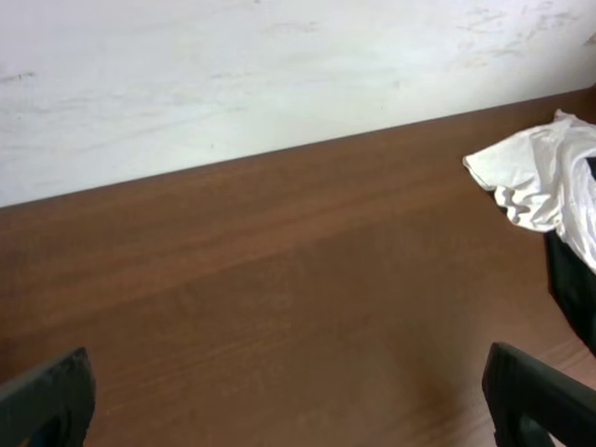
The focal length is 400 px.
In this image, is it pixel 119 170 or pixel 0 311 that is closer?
pixel 0 311

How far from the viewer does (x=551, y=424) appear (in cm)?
7.2

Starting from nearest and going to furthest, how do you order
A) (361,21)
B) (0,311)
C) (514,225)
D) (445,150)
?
(0,311)
(361,21)
(514,225)
(445,150)

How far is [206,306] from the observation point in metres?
0.44

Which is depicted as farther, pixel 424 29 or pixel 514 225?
pixel 514 225

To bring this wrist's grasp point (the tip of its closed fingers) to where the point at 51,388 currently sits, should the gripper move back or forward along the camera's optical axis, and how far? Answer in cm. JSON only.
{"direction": "back", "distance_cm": 1.7}

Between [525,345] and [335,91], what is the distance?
1.340 ft

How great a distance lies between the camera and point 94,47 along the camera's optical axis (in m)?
0.33

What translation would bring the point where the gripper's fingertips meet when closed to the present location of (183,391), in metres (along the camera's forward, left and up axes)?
(0.297, 0.110, -0.131)

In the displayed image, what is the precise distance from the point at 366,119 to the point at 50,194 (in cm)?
43.9

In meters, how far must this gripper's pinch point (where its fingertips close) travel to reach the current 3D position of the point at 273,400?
0.35

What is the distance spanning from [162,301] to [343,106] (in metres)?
0.35

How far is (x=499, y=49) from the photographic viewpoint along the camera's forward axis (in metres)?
0.61

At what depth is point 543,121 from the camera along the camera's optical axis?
2.602 feet

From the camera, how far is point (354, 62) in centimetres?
49.1

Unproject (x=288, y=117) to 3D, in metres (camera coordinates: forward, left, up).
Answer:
(0.526, 0.012, 0.139)

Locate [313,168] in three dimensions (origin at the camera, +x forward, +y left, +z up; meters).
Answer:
(0.580, -0.022, 0.079)

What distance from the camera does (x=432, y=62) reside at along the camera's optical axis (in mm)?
564

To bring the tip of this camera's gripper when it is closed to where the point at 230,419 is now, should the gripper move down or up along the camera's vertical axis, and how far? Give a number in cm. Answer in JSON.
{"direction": "down", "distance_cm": 15.6}

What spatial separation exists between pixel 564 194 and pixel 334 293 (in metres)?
0.45

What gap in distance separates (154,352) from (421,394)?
293 millimetres

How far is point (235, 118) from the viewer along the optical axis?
48.4 cm

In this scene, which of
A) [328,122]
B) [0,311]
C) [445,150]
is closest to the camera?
[0,311]

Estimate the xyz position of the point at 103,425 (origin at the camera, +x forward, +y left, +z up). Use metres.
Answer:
(0.361, 0.177, -0.184)

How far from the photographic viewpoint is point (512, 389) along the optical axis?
84mm

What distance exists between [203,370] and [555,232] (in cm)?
56.1

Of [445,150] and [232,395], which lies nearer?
[232,395]
